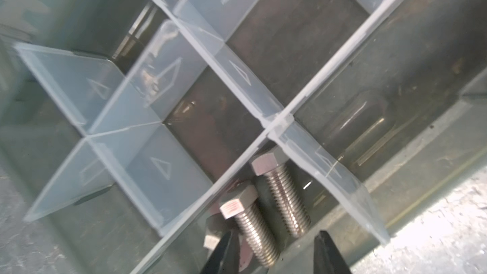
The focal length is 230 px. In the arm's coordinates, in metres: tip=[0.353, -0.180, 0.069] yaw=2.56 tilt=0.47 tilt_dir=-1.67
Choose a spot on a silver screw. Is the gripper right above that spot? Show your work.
Silver screw: at (268, 163)
Where the gripper would land: (287, 205)
Error right in the image ≈ -0.010 m
Error up in the image ≈ 0.024 m
Image right, in the arm's axes = (cos(yaw), sin(yaw)) = (cos(2.56), sin(2.56)) = (-0.836, 0.549)
Image up, in the arm's axes = (-sin(yaw), cos(yaw)) = (-0.549, -0.836)
Move = error right × image right + error up × image up = -0.010 × (-0.836, 0.549) + 0.024 × (-0.549, -0.836) = (-0.005, -0.026) m
Target = tip + move = (0.353, -0.180) + (-0.005, -0.026) = (0.348, -0.206) m
Length of the move = √((-0.005)² + (-0.026)²) = 0.026 m
Lined up (within 0.02 m)? 0.026 ≥ 0.02, so no
